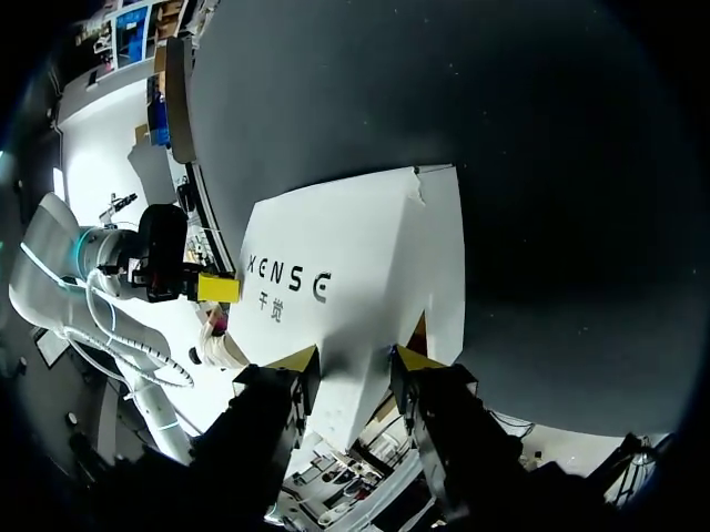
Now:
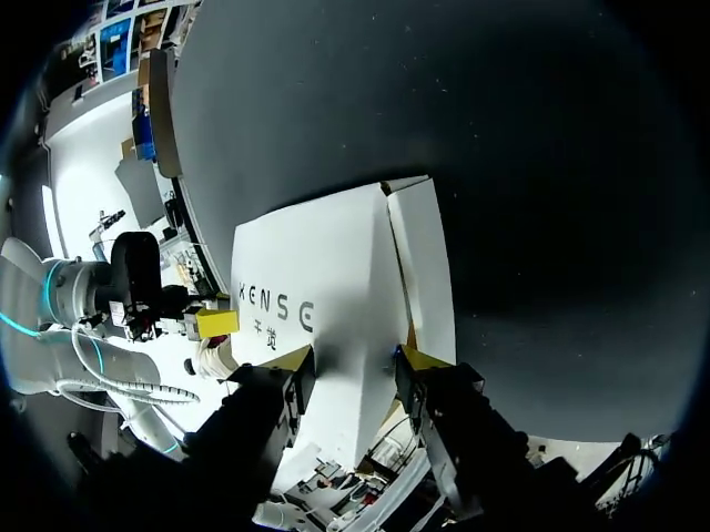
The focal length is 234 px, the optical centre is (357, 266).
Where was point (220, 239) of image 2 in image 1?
[233, 221]
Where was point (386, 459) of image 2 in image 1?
[382, 455]
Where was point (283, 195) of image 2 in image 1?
[302, 177]
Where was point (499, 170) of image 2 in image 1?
[512, 159]
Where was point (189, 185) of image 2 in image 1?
[203, 169]
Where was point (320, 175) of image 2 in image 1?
[340, 158]
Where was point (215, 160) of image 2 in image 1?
[233, 143]
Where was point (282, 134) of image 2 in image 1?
[304, 118]
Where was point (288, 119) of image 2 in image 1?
[312, 103]
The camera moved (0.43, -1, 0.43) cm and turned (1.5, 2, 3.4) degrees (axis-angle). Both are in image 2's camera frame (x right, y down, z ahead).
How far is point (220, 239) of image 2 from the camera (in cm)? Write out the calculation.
In image 1: (233, 221)
Lens distortion: too large to triangulate
Estimated depth ≈ 45.2 cm
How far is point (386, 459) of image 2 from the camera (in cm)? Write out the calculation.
In image 1: (382, 455)
Lens distortion: too large to triangulate
Estimated depth ≈ 225.3 cm
